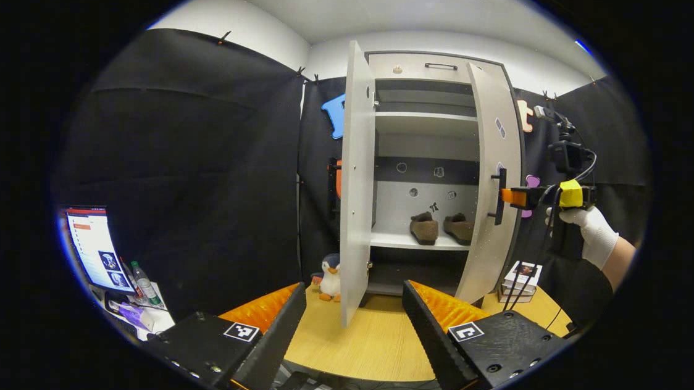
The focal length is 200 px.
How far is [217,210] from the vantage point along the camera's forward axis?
0.633 m

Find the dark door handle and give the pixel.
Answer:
[500, 202]

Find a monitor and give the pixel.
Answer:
[93, 248]

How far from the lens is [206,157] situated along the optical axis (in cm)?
57.5

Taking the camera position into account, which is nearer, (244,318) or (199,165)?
(244,318)

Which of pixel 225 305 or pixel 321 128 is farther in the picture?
pixel 321 128

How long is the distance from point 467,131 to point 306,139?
2.496ft

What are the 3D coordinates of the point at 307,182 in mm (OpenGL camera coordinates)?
(-206, 71, -1001)

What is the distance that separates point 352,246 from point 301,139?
2.632ft

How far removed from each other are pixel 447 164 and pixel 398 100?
33.2cm

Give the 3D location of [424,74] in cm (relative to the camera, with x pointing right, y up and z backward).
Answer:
(20.9, 38.3, -42.1)

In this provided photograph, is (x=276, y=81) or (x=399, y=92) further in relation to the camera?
(x=276, y=81)

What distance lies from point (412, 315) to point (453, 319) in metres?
0.038

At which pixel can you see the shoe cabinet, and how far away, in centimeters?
[425, 72], 41.8 centimeters

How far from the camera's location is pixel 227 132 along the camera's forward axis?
0.625 m

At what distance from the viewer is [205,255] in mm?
585

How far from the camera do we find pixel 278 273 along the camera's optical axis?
92.4 centimetres

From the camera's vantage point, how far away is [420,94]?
0.528 m

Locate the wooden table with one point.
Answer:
[362,350]

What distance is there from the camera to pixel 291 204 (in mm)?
979

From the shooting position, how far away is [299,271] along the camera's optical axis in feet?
3.511
